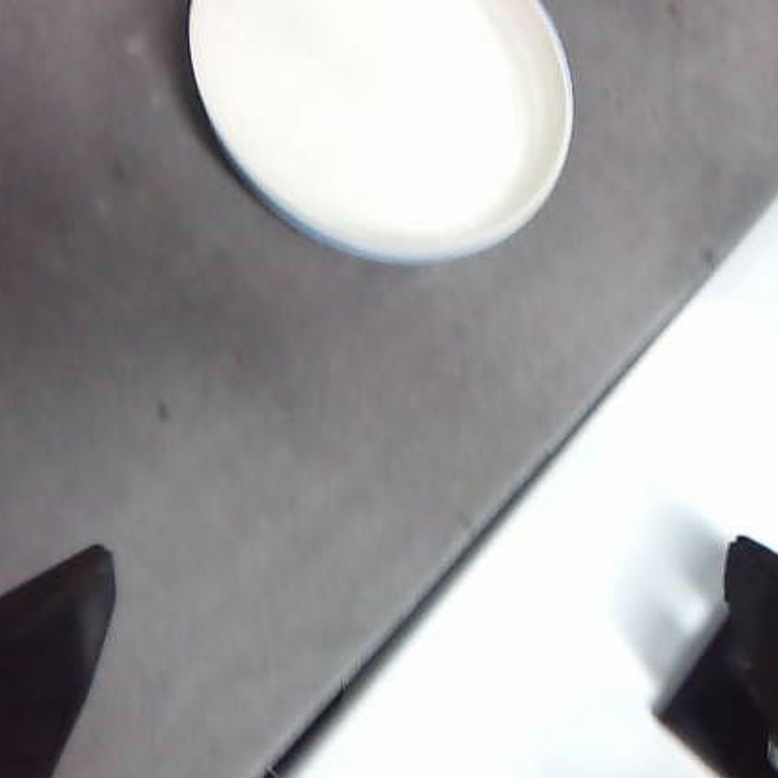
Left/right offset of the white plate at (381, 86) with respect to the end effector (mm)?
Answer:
Maybe 24 millimeters left.
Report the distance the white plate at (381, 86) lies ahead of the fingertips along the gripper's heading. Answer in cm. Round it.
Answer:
36 centimeters forward.
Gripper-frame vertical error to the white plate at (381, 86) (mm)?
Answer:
It's 56 millimeters up.
